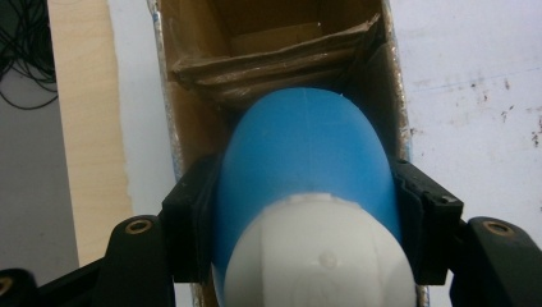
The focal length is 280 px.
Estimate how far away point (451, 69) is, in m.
0.28
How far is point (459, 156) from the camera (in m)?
0.27
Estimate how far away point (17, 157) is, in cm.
107.2
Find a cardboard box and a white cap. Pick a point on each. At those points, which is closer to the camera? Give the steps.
Cardboard box: at (243, 47), depth ≈ 29.2 cm
White cap: at (318, 257), depth ≈ 5.2 cm
Comparison: 5.2 < 29.2
Closer: white cap
